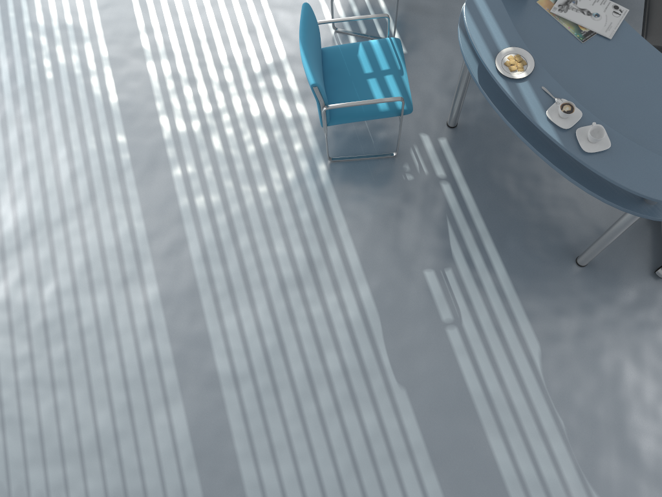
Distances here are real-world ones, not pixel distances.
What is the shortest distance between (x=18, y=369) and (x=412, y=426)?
2.01 meters

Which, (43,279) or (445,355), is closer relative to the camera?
(445,355)

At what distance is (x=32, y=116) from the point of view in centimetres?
348

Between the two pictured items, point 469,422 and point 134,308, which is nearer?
point 469,422

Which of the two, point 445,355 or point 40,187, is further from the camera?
point 40,187

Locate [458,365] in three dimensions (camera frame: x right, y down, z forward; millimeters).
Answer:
(631, 583, 2848)

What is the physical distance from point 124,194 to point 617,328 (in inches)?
108

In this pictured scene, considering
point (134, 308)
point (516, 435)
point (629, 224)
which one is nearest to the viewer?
point (629, 224)

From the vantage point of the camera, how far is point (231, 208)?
321cm

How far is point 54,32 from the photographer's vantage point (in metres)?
3.71

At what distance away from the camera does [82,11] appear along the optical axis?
376cm

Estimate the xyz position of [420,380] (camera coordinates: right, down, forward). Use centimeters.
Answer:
(44, 65, 283)

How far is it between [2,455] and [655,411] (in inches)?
124

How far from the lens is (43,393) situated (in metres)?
2.89

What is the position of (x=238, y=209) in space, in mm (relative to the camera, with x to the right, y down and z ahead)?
(-515, -219, 3204)

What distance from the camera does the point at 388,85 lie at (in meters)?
2.97

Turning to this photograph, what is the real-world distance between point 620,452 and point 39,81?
385 centimetres

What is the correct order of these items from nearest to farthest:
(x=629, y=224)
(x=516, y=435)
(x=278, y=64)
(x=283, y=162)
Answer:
(x=629, y=224), (x=516, y=435), (x=283, y=162), (x=278, y=64)

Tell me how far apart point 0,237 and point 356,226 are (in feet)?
6.53

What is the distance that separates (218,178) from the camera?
3.28 m

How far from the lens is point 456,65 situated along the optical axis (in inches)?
137

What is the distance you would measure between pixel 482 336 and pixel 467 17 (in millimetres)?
1510

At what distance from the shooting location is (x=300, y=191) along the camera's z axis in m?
3.23
